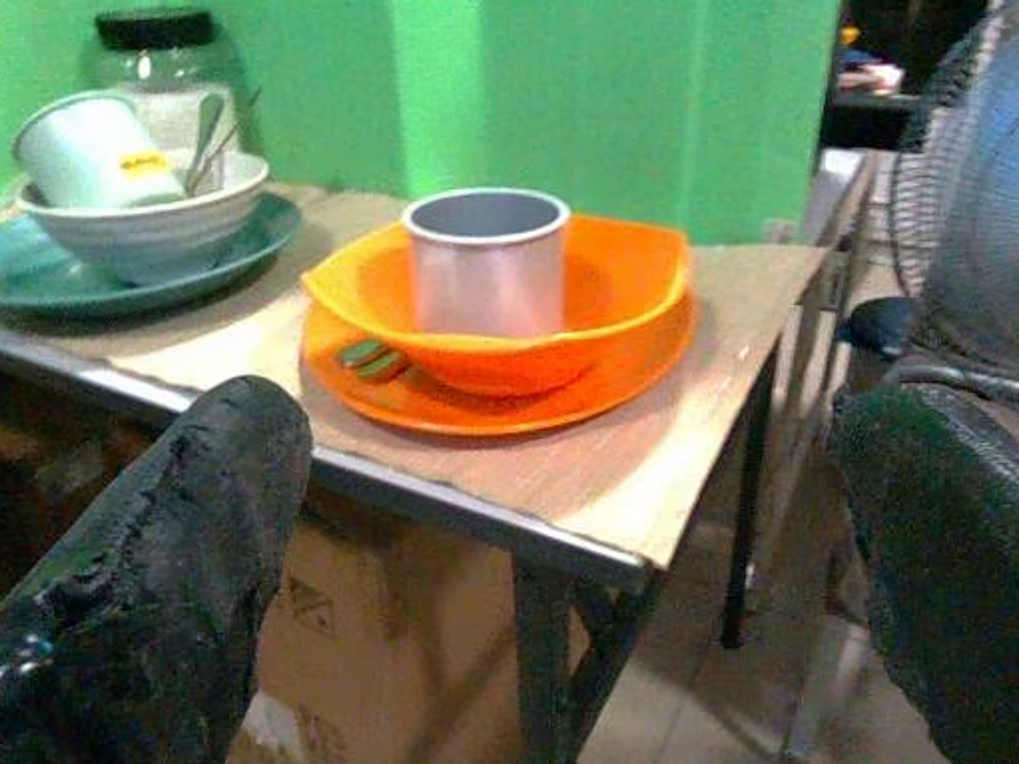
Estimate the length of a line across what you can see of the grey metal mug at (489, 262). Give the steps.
True span ≈ 7.3 cm
Endpoints: (411, 262), (563, 262)
Span in pixels = 563 − 411 = 152 px
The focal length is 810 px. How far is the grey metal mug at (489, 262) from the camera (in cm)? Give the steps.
Distance from the camera = focal length × true span / span in pixels = 810 × 7.3 / 152 = 38.9 cm
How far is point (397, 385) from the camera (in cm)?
38.8
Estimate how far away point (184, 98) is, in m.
0.664
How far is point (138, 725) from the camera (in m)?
0.063
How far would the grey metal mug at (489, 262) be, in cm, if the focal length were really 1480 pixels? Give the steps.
Distance from the camera = focal length × true span / span in pixels = 1480 × 7.3 / 152 = 71.1 cm
